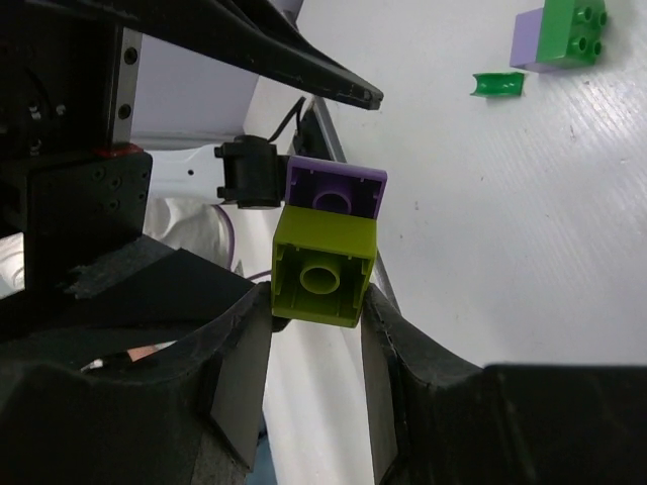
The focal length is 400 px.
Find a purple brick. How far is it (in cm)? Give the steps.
Pixel: (327, 186)
Endpoints: (287, 179), (382, 195)
Apparent span = √((382 − 287)² + (195 − 179)²) = 96 px
Real span ≈ 3.1 cm
Depth = focal length × real span / apparent span = 400 × 3.1 / 96 = 12.9 cm
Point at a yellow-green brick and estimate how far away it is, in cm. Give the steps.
Pixel: (327, 236)
Endpoints: (273, 259), (369, 274)
Apparent span = √((369 − 273)² + (274 − 259)²) = 97 px
Real span ≈ 3.1 cm
Depth = focal length × real span / apparent span = 400 × 3.1 / 97 = 12.8 cm
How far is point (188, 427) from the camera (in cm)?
6.1
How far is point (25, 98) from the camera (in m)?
0.121
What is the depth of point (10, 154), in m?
0.124
